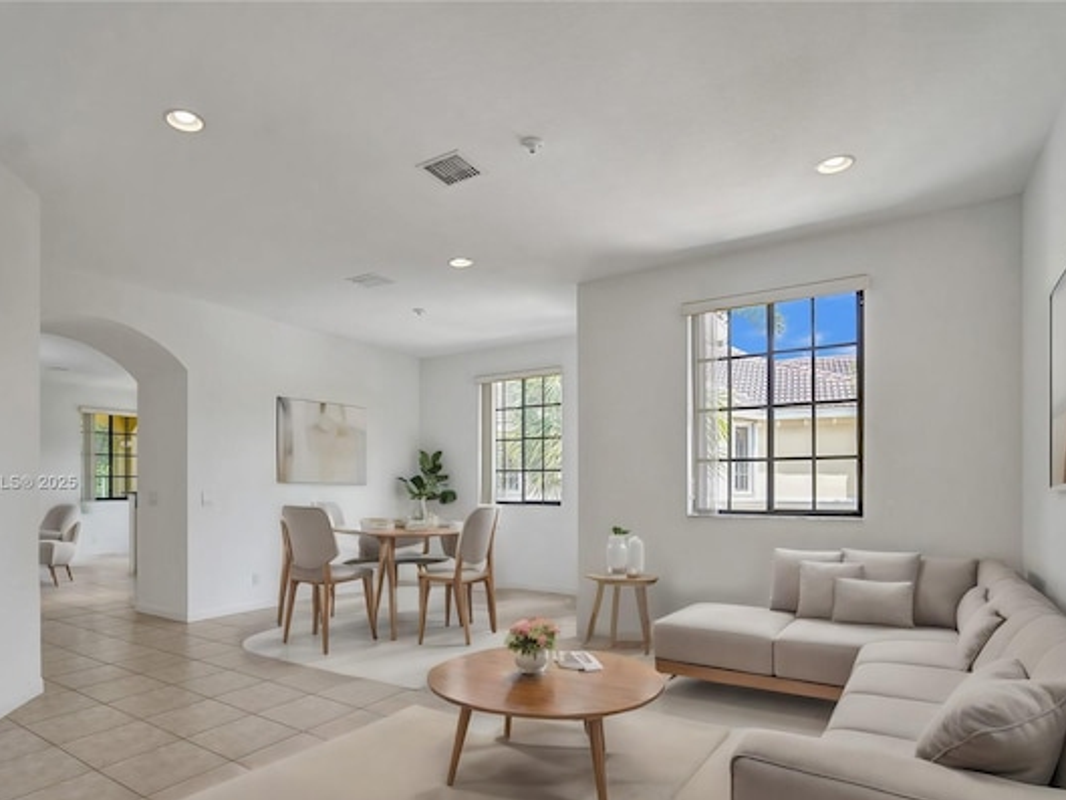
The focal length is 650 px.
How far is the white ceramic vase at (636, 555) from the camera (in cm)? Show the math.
Edge pixels: (636, 535), (636, 575)
Real size ~ 28.1 cm
Size in the image = 575 - 535 = 40 px
Depth = focal length * real size / size in the image = 650 * 28.1 / 40 = 456.6 cm
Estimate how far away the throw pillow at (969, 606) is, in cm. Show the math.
Edge pixels: (987, 591), (955, 624)
Real size ~ 22.0 cm
Size in the image = sqrt((987 - 955)**2 + (624 - 591)**2) = 46 px
Depth = focal length * real size / size in the image = 650 * 22.0 / 46 = 310.9 cm
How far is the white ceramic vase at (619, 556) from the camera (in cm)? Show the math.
Edge pixels: (618, 534), (618, 574)
Real size ~ 28.1 cm
Size in the image = 574 - 534 = 40 px
Depth = focal length * real size / size in the image = 650 * 28.1 / 40 = 456.6 cm
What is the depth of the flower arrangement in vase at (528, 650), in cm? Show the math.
Edge pixels: (531, 618), (531, 675)
Real size ~ 22.9 cm
Size in the image = 675 - 618 = 57 px
Depth = focal length * real size / size in the image = 650 * 22.9 / 57 = 261.1 cm
